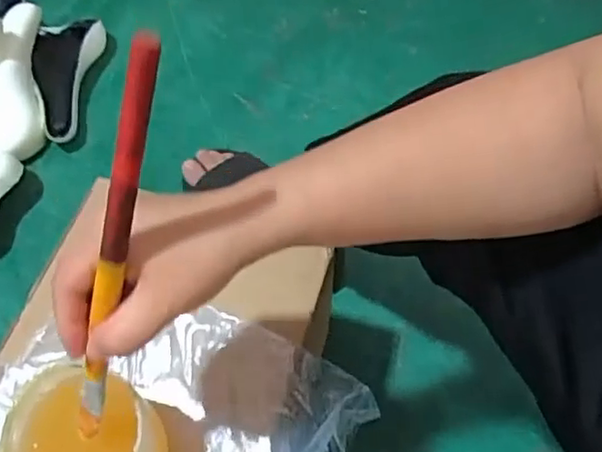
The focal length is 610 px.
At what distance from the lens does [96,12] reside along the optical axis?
1040mm

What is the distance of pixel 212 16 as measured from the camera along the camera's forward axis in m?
1.05

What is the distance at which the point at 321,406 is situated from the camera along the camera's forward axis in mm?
485

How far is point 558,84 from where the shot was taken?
0.31 metres

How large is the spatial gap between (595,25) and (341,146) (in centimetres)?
93.9

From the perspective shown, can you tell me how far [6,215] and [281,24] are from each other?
0.56m

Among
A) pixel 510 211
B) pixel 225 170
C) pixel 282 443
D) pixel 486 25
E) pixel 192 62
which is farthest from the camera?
pixel 486 25

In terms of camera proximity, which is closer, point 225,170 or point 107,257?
point 107,257

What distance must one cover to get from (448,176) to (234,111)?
64.4 centimetres

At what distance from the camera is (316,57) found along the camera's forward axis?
3.305ft

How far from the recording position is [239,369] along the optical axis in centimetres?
49.6

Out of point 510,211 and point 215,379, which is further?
point 215,379

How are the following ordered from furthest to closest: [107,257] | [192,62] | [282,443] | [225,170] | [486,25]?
[486,25], [192,62], [225,170], [282,443], [107,257]

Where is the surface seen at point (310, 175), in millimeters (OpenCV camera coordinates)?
(5, -27, 323)

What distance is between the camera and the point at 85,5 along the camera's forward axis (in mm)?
1052

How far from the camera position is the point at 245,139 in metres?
0.90

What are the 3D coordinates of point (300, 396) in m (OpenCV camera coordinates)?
(-0.001, 0.132, 0.487)

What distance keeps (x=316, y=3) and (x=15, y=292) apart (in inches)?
26.98

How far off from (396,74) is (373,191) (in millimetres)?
735

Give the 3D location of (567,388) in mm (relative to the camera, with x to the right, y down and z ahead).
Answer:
(165, 100, 403)

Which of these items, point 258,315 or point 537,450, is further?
point 537,450

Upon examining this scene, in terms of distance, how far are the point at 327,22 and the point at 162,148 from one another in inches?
15.34

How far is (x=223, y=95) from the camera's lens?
0.94 metres
